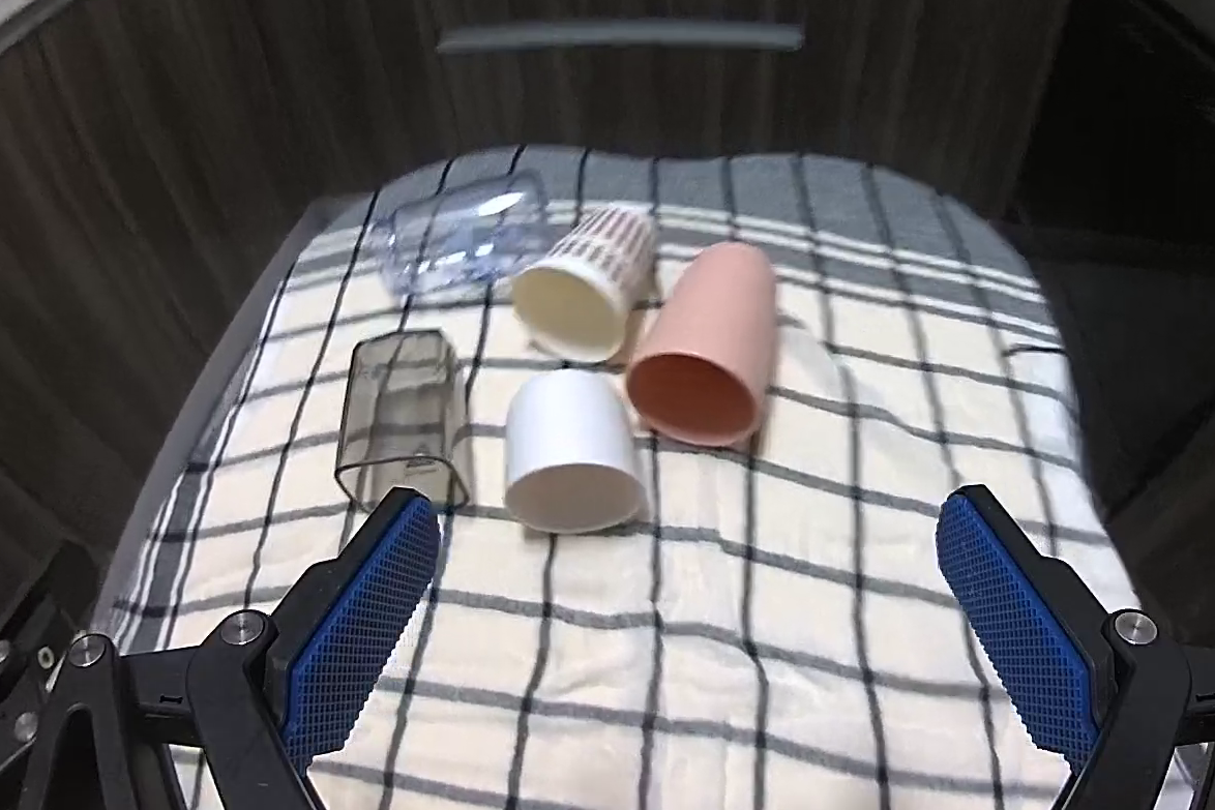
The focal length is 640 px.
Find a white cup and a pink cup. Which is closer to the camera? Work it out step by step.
White cup: at (571, 460), depth ≈ 27.2 cm
Pink cup: at (698, 381), depth ≈ 35.1 cm
Depths: 27.2 < 35.1
Closer: white cup
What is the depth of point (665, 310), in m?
0.347
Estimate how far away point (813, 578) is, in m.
0.296
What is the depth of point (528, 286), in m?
0.367
